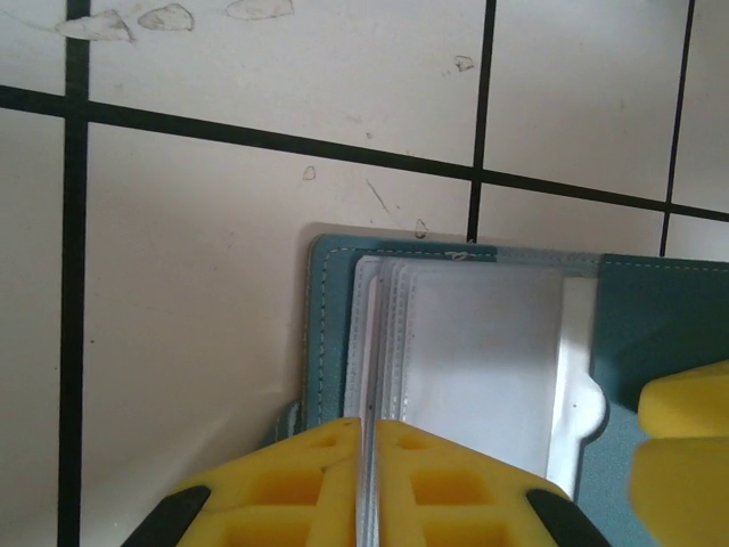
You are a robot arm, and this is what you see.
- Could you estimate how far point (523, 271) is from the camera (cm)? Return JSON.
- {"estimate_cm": 12.6}
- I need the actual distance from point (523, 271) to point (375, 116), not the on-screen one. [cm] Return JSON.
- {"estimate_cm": 5.8}
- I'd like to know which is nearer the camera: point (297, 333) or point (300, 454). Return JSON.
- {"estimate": "point (300, 454)"}
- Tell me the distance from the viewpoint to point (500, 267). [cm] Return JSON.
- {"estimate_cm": 12.2}
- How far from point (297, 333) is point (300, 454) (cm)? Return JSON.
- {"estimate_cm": 4.0}
